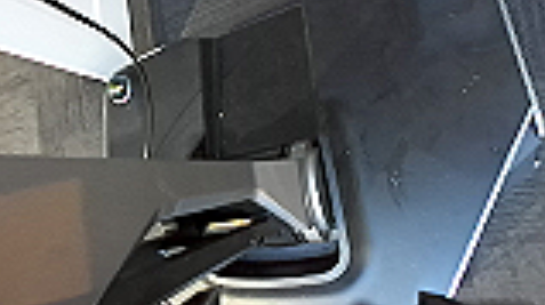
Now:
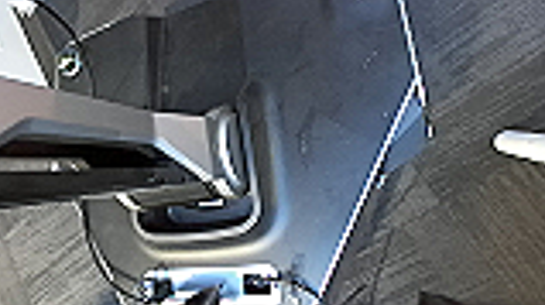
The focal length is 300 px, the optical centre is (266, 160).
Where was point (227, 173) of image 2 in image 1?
[316, 216]
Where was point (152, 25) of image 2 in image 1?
[205, 47]
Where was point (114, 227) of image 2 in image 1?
hidden
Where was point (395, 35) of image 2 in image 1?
[503, 57]
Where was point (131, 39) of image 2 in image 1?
[186, 64]
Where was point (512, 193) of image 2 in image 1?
out of view
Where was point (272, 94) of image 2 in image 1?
[352, 123]
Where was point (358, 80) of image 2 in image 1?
[457, 108]
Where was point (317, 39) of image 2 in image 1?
[402, 61]
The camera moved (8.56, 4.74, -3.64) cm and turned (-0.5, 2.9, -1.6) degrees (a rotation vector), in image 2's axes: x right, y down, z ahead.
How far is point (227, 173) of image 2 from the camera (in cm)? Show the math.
Same point in image 1: (316, 216)
Lens distortion: small
Corrected for the turn = (316, 216) rotated by (0.5, -2.9, 1.6) degrees = (299, 214)
Shift in x = 299 - 227 = 72 px
Pixels from centre = 299 - 266 = 33 px
Depth = (focal length * move right - pixels from centre * move ahead) / shift = (300 * 8.56 - 33 * (-3.64)) / 72 = (2568 - (-120.12)) / 72 = 2688.12 / 72 = 37.3 cm
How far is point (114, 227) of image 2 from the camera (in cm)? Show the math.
Same point in image 1: hidden, so can't triangulate
Estimated depth ~ 50.4 cm
